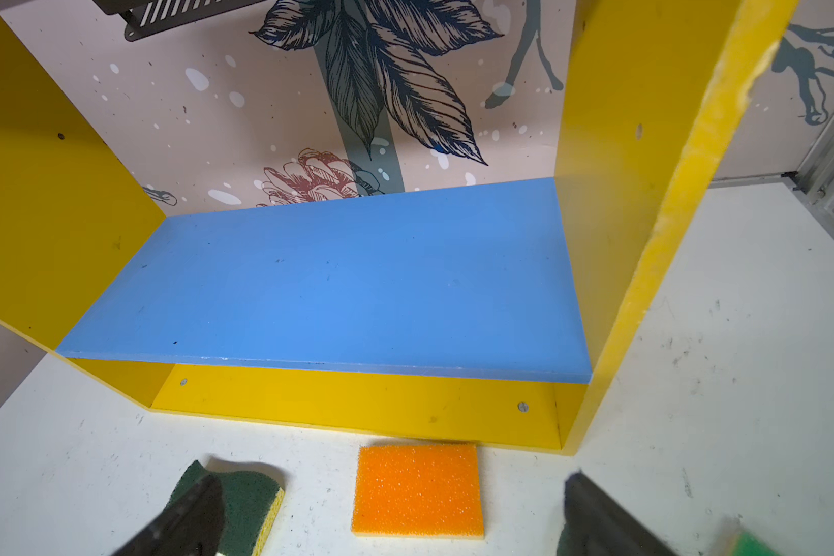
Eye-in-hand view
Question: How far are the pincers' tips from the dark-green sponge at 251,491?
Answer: About 31.0 centimeters.

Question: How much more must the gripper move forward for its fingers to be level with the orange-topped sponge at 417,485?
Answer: About 14.5 centimeters.

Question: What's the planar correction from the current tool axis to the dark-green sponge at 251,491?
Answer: 14.2 centimeters to the left and 22.4 centimeters down.

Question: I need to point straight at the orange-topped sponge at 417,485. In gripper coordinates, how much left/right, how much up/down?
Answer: 2.1 centimeters to the right and 19.4 centimeters down.

